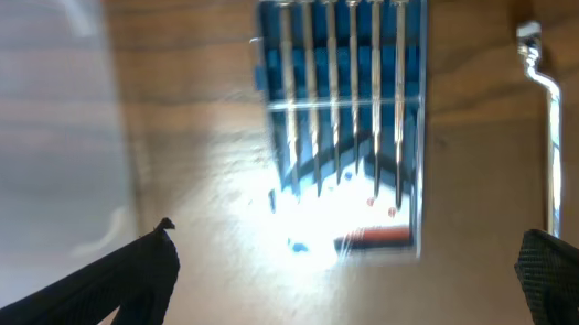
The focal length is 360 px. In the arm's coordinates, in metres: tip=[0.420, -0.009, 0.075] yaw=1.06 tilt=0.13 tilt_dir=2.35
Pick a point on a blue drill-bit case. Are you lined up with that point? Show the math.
Blue drill-bit case: pixel (341, 224)
Spot straight below the gripper: (338, 148)
Gap right in the image ≈ 0.002 m
Gap up in the image ≈ -0.046 m
Image right, in the arm's axes = (cos(yaw), sin(yaw)) = (cos(1.06), sin(1.06)) = (0.489, 0.872)
Image up, in the arm's axes = (-sin(yaw), cos(yaw)) = (-0.872, 0.489)
Move = gap right × image right + gap up × image up = 0.002 × (0.489, 0.872) + (-0.046) × (-0.872, 0.489) = (0.041, -0.021) m
Target = tip + move = (0.420, -0.009) + (0.041, -0.021) = (0.461, -0.030) m
Length of the move = √(0.041² + (-0.021)²) = 0.046 m
Lined up (within 0.02 m)? 0.046 ≥ 0.02, so no
